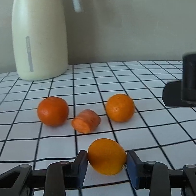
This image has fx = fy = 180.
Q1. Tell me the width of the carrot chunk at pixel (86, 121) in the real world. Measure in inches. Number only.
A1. 1.2

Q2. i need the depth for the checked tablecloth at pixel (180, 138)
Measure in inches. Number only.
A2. 8.3

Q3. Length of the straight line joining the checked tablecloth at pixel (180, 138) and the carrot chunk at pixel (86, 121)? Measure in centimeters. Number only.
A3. 11.7

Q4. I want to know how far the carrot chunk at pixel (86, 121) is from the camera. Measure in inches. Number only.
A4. 8.2

